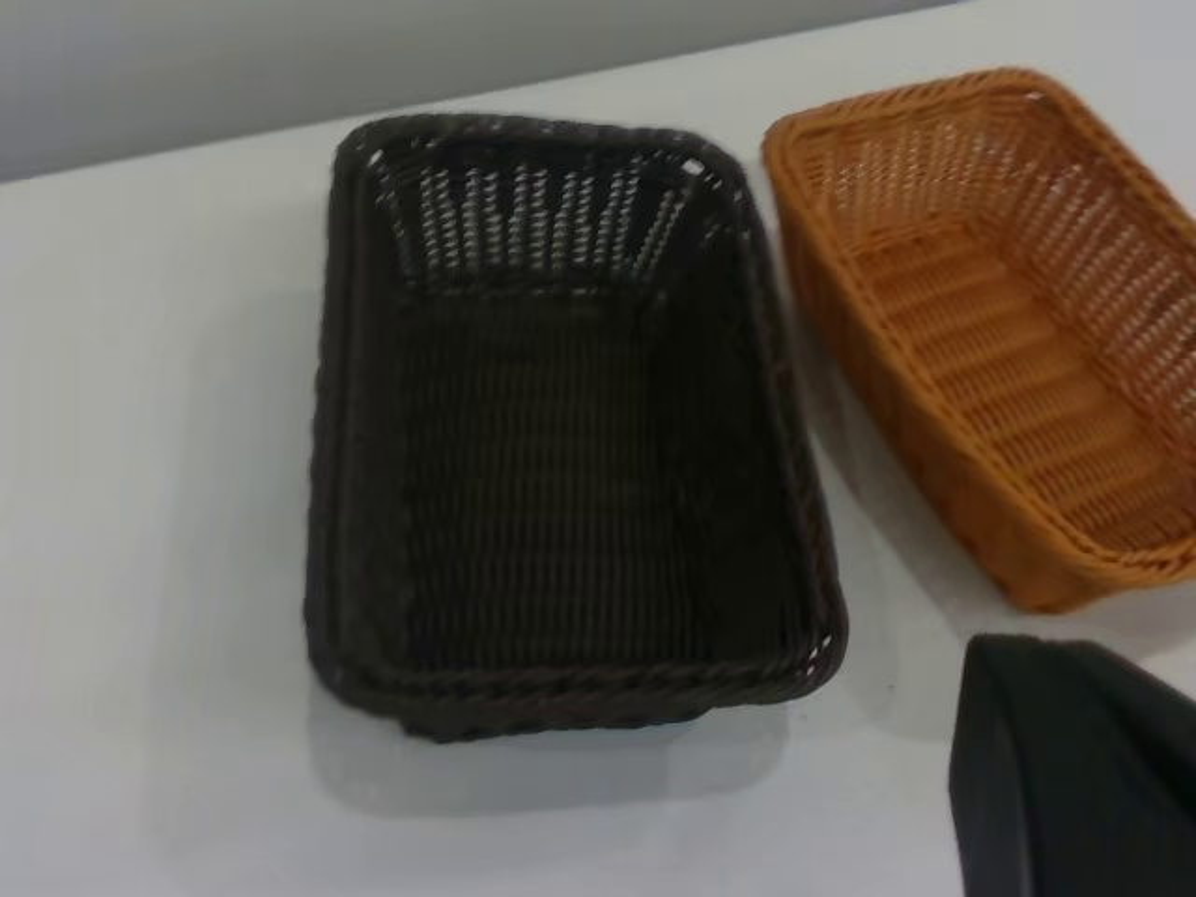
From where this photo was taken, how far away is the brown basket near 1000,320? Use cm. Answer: 65.7 centimetres
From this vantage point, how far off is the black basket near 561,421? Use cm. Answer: 58.0 centimetres
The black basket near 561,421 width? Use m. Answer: 0.202 metres
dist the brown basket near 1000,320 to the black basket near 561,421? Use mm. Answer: 266 millimetres
